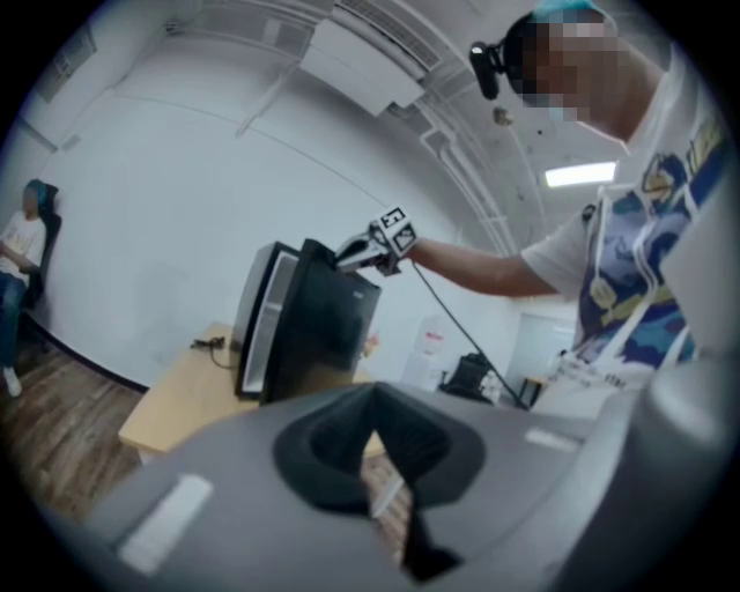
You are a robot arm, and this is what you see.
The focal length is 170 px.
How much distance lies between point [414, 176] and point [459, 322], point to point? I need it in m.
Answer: 2.09 m
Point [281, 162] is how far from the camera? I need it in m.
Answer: 1.04 m
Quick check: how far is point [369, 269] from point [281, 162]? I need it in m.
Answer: 1.13 m
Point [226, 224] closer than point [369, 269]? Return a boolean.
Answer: True
